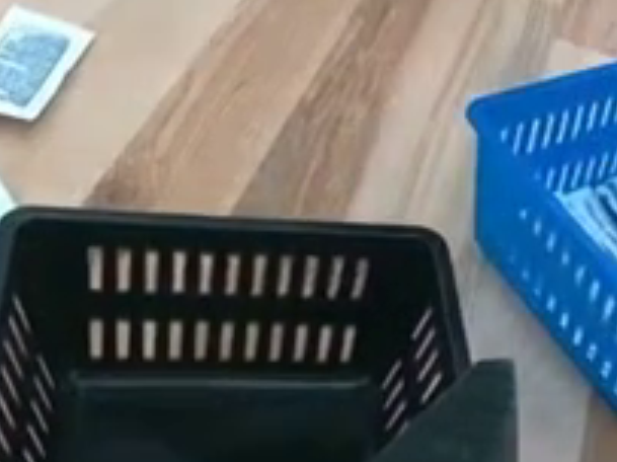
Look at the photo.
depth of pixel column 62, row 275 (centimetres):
27.0
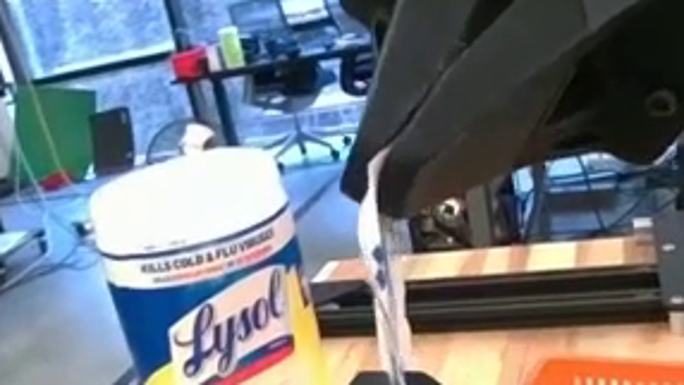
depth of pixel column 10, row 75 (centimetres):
537.8
